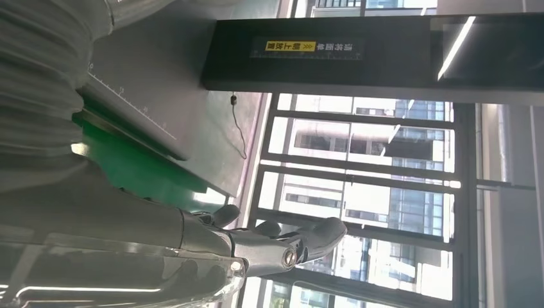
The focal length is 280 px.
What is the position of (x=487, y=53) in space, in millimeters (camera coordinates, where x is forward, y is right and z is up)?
(396, 313, 151)

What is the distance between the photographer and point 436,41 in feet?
1.366

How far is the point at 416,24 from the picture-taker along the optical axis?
0.432 meters

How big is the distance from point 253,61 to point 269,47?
37 millimetres

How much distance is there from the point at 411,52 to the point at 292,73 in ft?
0.604

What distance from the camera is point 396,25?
0.439 meters

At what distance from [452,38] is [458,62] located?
0.137 feet

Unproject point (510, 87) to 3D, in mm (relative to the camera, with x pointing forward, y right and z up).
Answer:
(377, 331, 97)

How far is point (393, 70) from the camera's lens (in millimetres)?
419

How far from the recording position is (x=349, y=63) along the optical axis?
0.439 meters

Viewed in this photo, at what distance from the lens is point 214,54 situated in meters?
0.499

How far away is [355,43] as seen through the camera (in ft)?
1.468

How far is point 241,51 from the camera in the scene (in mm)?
490

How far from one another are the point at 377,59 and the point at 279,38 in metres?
0.171

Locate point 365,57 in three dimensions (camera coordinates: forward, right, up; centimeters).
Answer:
(43.6, 14.9, 15.9)

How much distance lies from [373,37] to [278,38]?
0.159 m

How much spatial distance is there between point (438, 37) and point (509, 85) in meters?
0.118

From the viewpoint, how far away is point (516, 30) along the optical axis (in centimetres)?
39.7
